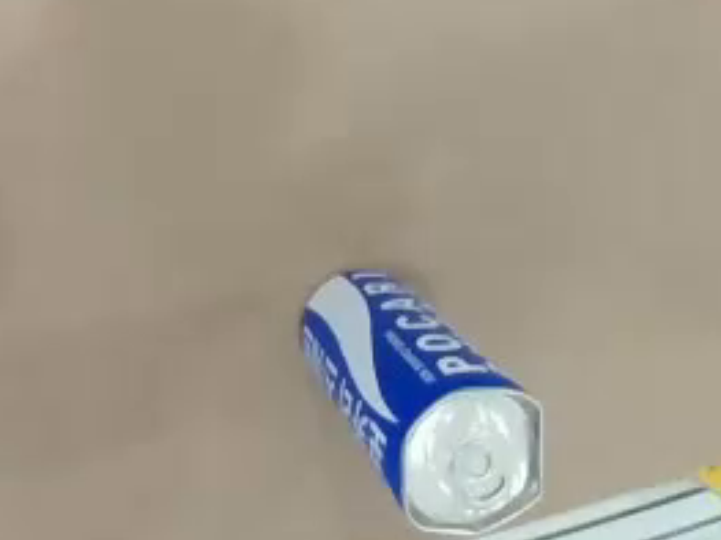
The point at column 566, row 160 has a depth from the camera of 421 mm.
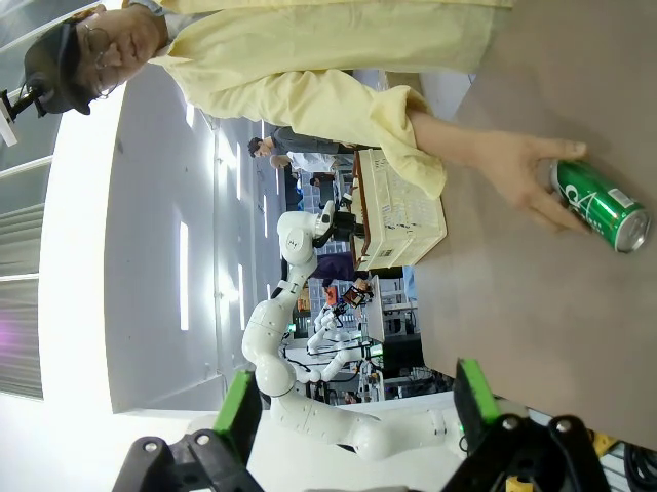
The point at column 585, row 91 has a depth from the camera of 325 mm.
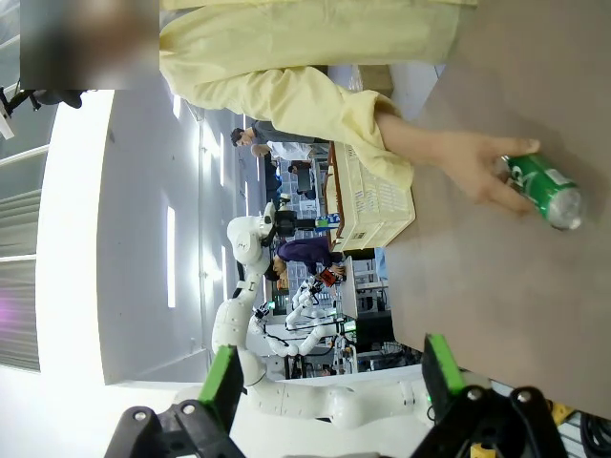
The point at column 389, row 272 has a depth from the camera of 1218 mm.
